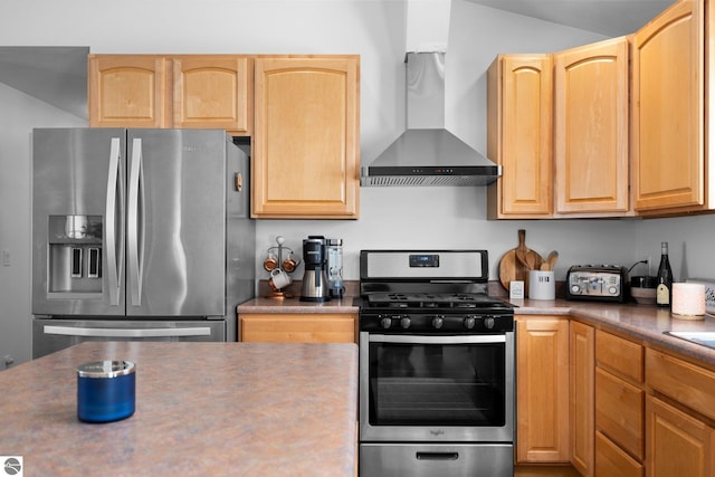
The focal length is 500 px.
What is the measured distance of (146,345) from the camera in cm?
148

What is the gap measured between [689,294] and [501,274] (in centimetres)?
110

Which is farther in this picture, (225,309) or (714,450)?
(225,309)

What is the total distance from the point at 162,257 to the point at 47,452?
184cm

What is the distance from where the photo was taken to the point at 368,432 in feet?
8.26

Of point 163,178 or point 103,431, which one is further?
point 163,178

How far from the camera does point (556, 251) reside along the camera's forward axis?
314 centimetres

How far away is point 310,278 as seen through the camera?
2857 millimetres

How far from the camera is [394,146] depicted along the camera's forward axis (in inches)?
112

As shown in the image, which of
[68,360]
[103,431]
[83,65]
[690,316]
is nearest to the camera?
[103,431]

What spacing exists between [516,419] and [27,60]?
12.7 feet

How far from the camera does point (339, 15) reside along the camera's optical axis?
319cm

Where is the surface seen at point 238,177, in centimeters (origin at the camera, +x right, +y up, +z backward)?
(-65, 33, -270)

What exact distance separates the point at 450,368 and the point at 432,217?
1.03 m

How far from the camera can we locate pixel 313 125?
2.83 meters

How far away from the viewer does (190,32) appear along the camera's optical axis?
320 cm

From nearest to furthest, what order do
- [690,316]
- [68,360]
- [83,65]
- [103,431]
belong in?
[103,431] < [68,360] < [690,316] < [83,65]

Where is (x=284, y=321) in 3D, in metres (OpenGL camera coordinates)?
(-0.38, -0.43, -2.60)

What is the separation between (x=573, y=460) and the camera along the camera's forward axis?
2.51 m

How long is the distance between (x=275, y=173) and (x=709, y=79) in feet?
6.82

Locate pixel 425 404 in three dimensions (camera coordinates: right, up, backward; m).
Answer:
(0.35, -0.86, -2.55)

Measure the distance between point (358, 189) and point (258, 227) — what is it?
75cm

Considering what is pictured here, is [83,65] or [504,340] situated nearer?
[504,340]
